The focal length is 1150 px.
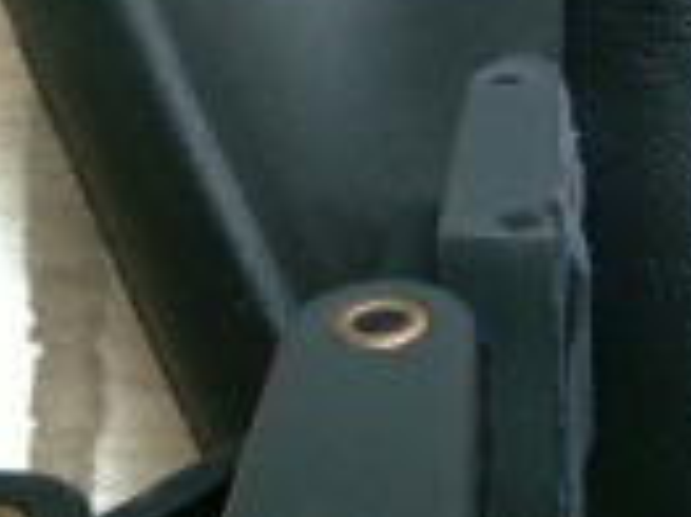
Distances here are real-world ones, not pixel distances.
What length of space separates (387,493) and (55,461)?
0.306 feet

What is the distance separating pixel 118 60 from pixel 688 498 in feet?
0.18

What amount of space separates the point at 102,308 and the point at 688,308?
87 mm

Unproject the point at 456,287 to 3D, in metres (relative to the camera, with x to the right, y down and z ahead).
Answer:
(0.008, 0.002, 0.077)

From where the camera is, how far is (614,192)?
8.6cm

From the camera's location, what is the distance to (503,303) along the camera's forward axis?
76 mm

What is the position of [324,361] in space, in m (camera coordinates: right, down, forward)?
(-0.001, 0.006, 0.071)

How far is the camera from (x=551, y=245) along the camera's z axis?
74 millimetres

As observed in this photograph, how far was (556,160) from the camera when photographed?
8.1 cm

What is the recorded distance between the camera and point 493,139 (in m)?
0.09

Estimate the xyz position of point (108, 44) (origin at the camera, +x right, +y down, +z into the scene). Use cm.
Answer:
(-1.8, -1.7, 9.5)

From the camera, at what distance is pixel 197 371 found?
9.6 centimetres

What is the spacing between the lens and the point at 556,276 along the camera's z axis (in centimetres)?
7.5

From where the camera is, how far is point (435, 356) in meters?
0.07

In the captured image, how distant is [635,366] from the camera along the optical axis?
0.09m
